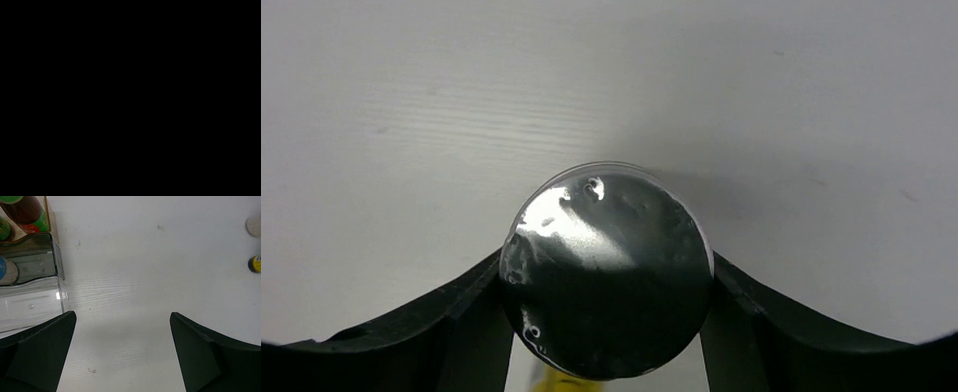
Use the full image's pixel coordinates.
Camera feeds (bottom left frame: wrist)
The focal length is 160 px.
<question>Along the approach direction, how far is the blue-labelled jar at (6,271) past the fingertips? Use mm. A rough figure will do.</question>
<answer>135 millimeters</answer>
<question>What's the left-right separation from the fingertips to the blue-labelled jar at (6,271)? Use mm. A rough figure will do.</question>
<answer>left: 219 millimeters</answer>
